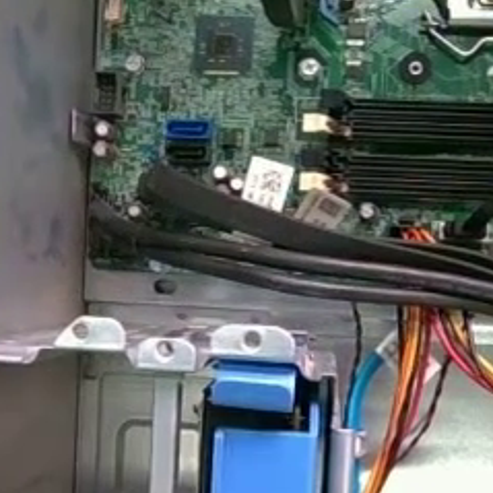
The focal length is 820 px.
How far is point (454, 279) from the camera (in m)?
0.237
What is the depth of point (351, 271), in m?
0.235
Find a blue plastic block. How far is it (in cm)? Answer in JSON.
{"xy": [263, 471], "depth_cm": 16.9}
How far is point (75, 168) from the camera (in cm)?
30.2
